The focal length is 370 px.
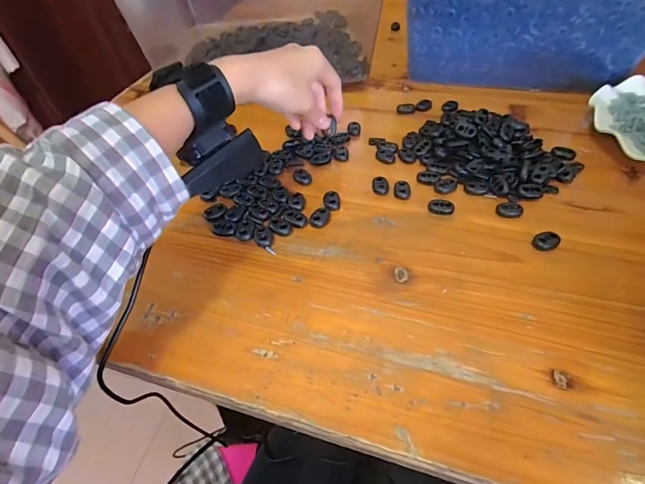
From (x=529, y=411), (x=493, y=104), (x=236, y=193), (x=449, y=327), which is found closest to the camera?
(x=529, y=411)

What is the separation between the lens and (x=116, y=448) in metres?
0.835

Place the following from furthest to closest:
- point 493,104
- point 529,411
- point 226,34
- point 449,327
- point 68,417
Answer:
point 226,34, point 493,104, point 449,327, point 529,411, point 68,417

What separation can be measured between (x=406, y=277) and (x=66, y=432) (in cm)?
22.2

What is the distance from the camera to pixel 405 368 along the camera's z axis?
236 millimetres

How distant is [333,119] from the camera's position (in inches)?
14.62

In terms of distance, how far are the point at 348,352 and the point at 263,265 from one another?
9.8cm

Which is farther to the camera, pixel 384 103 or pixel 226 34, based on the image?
pixel 226 34

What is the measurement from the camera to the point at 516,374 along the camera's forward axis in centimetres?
23.0

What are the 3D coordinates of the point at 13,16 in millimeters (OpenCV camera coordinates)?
(-939, -687, 1135)

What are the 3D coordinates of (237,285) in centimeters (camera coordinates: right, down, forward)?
(-6.5, 3.3, 28.6)

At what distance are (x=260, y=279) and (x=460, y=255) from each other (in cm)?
15.8

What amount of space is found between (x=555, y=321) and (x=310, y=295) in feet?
0.557

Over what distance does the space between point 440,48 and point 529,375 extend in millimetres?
386

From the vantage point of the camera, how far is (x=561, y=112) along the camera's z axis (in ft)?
1.386

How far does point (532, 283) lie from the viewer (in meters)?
0.275

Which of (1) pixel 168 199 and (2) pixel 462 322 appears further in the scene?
(2) pixel 462 322

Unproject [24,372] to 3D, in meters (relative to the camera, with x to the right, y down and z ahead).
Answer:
(-0.124, 0.055, 0.156)

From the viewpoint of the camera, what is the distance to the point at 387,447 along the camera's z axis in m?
0.208

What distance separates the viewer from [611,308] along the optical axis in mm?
258

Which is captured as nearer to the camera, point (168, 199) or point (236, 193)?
point (168, 199)

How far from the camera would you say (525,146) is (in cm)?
35.6

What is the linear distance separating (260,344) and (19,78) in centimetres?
144.0
